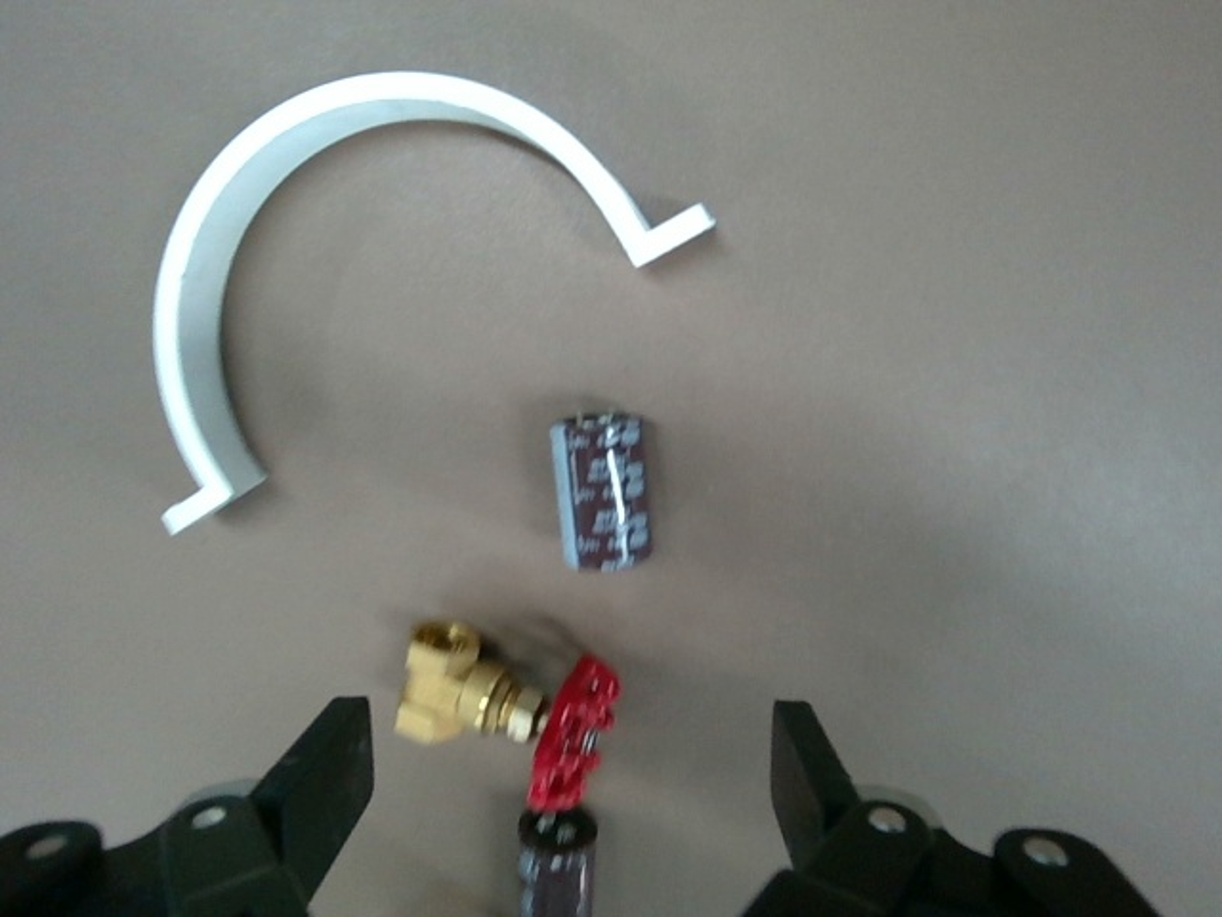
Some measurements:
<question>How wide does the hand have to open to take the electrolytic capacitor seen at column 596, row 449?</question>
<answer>I'd estimate 0.028 meters.</answer>
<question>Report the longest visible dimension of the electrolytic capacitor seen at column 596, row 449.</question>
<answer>I'd say 0.048 meters.</answer>
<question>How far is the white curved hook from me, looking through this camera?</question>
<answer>0.217 meters.</answer>
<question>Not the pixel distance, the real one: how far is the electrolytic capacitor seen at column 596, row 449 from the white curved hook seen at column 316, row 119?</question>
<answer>Approximately 0.128 meters.</answer>
